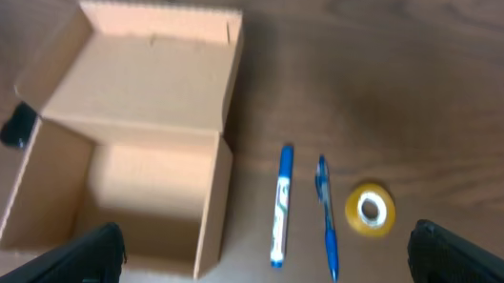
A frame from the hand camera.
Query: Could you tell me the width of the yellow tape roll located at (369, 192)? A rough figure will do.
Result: 0.06 m
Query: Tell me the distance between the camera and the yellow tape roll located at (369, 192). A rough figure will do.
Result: 0.36 m
